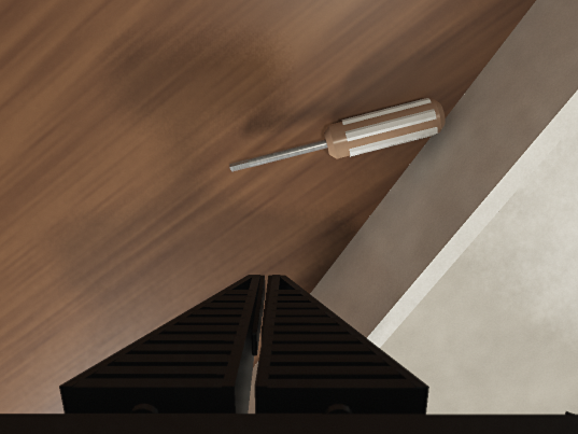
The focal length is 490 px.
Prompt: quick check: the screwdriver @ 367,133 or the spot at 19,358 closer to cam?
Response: screwdriver @ 367,133

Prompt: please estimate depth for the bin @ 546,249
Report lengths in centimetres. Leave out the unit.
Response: 28.4

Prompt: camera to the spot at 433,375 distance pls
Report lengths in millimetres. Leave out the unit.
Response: 320

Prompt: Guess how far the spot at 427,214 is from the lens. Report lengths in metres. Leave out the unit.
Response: 0.219

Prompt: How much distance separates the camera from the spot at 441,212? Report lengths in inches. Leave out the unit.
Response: 8.2

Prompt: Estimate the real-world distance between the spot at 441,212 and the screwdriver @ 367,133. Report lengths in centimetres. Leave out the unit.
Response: 5.6

